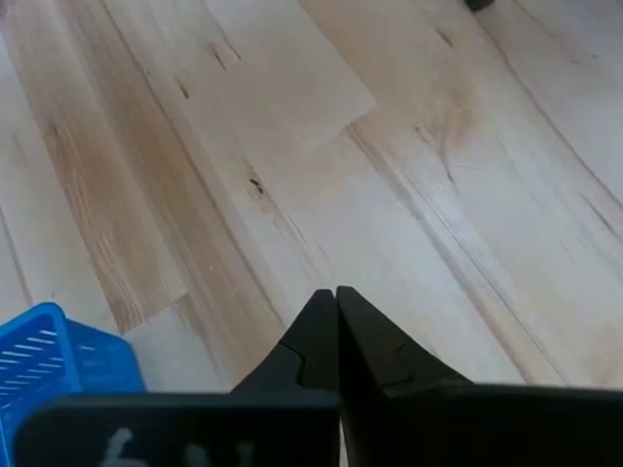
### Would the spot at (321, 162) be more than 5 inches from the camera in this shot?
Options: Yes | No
Yes

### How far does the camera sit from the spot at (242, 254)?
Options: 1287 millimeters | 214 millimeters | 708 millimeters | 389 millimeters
214 millimeters

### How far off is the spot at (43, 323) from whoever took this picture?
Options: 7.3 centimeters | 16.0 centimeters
16.0 centimeters

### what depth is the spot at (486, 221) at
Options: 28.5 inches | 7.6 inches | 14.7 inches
7.6 inches

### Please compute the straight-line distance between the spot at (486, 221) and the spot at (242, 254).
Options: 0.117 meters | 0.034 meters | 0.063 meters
0.117 meters

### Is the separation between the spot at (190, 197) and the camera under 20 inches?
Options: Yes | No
Yes

